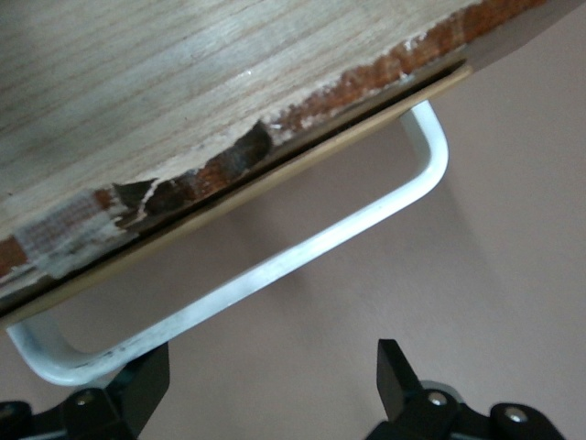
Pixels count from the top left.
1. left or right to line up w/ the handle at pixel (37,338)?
left
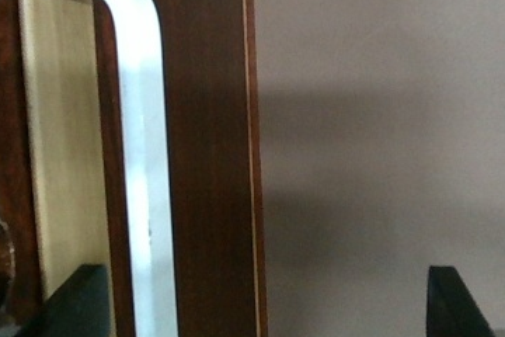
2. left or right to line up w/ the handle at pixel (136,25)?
left
